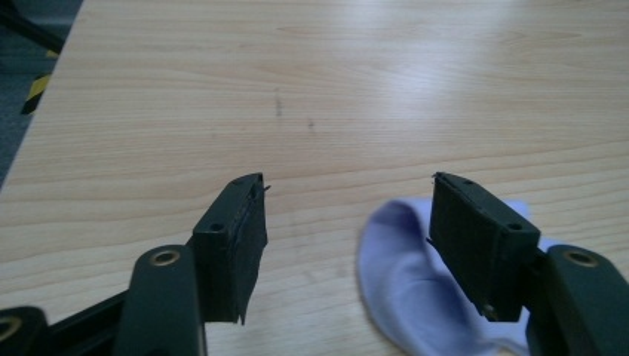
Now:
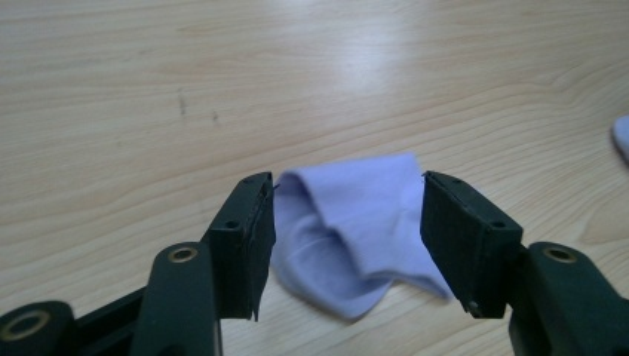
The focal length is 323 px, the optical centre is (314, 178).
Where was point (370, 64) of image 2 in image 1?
[473, 94]
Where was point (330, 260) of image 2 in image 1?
[431, 308]
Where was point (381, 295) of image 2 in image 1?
out of view
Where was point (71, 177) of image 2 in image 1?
[165, 162]
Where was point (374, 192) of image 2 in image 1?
hidden
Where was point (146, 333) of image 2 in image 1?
on the gripper
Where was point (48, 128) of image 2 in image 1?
[147, 108]
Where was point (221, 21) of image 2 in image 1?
[321, 26]
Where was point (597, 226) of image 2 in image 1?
out of view
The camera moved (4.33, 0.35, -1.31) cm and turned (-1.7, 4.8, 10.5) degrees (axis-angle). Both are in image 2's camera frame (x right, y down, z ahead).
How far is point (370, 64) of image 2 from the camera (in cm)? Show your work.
Match in image 1: (473, 94)
Lens distortion: small
Without the rotation = (473, 94) rotated by (1.7, -4.8, -10.5) degrees = (424, 62)
Parallax in x = 424 - 370 = 54 px
Pixels from centre = 424 - 314 = 110 px
Depth = (focal length * move right - pixels from centre * move ahead) / parallax = (323 * 4.33 - 110 * (-1.31)) / 54 = (1398.59 - (-144.1)) / 54 = 1542.69 / 54 = 28.6 cm
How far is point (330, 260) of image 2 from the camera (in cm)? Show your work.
Match in image 1: (431, 308)
Lens distortion: small
Without the rotation = (431, 308) rotated by (1.7, -4.8, -10.5) degrees = (420, 273)
Parallax in x = 420 - 330 = 90 px
Pixels from centre = 420 - 314 = 106 px
Depth = (focal length * move right - pixels from centre * move ahead) / parallax = (323 * 4.33 - 106 * (-1.31)) / 90 = (1398.59 - (-138.86)) / 90 = 1537.45 / 90 = 17.1 cm
